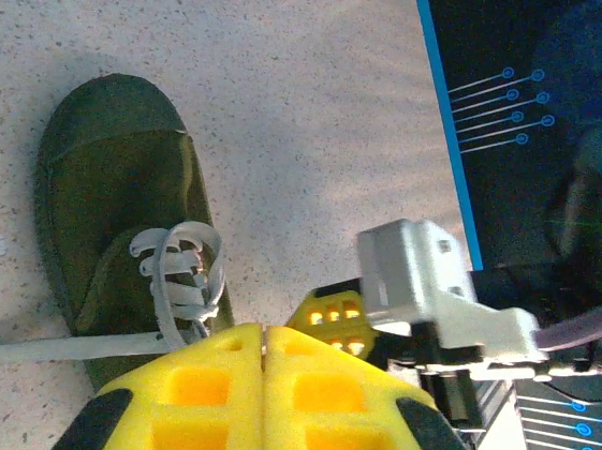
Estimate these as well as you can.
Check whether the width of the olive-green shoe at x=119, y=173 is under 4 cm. nope
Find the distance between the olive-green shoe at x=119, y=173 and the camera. 22.1 cm
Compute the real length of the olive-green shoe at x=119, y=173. 13.4 cm
